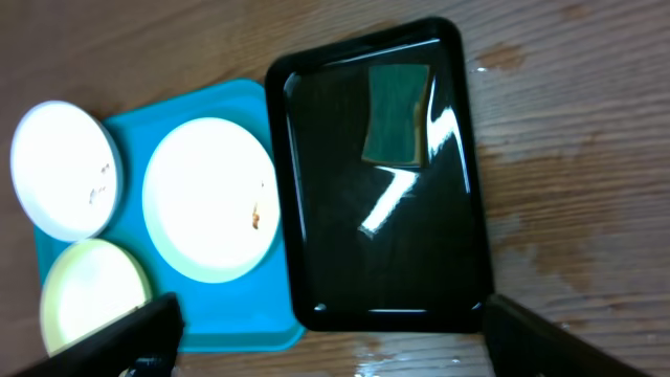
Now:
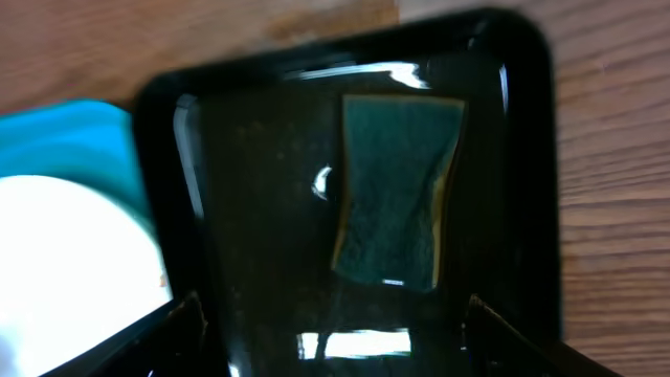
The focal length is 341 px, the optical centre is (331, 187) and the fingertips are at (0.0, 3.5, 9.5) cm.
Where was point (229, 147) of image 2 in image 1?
[311, 102]
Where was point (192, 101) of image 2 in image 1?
[294, 78]
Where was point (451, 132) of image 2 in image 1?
[422, 80]
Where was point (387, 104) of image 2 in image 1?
[389, 66]
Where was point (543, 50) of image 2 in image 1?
[458, 36]
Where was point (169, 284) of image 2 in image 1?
[275, 173]
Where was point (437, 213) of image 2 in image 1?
[416, 121]
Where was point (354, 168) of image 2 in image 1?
[373, 100]
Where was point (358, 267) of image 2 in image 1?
[374, 151]
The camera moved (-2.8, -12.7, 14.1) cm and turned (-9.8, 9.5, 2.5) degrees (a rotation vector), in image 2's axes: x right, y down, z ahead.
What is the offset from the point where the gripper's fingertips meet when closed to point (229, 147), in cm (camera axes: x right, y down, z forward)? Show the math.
Match in image 1: (311, 102)
Lens distortion: small
Corrected for the turn = (311, 102) rotated by (9.8, -9.5, -2.5) degrees = (245, 36)
Parallax in y = 36 - 147 = -111 px
Pixels from centre = 36 - 187 = -151 px
Depth = (focal length * move down - pixels from centre * move ahead) / parallax = (341 * (-12.7) - (-151) * 14.1) / (-111) = (-4330.7 - (-2129.1)) / (-111) = -2201.6 / (-111) = 19.8 cm
Right of the camera = (x - centre x) * depth / focal length = (229 - 331) * 19.8 / 341 = -5.9 cm
Down from the camera = (y - centre y) * depth / focal length = (147 - 187) * 19.8 / 341 = -2.3 cm
From the fingertips = (right, down, depth) - fingertips = (-5.9, -2.3, 19.8) - (0.0, 3.5, 9.5) = (-5.9, -5.8, 10.3) cm
Would the fingertips close on that exact spot? no
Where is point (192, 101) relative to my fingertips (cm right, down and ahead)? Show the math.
Match in image 1: (294, 78)
Lens distortion: small
Corrected for the turn = (294, 78) rotated by (9.8, -9.5, -2.5) degrees = (223, 7)
Parallax in y = 7 - 101 = -94 px
Pixels from centre = 7 - 187 = -180 px
Depth = (focal length * move down - pixels from centre * move ahead) / parallax = (341 * (-12.7) - (-180) * 14.1) / (-94) = (-4330.7 - (-2538)) / (-94) = -1792.7 / (-94) = 19.1 cm
Right of the camera = (x - centre x) * depth / focal length = (192 - 331) * 19.1 / 341 = -7.8 cm
Down from the camera = (y - centre y) * depth / focal length = (101 - 187) * 19.1 / 341 = -4.8 cm
From the fingertips = (right, down, depth) - fingertips = (-7.8, -4.8, 19.1) - (0.0, 3.5, 9.5) = (-7.8, -8.3, 9.6) cm
Would the fingertips close on that exact spot? no
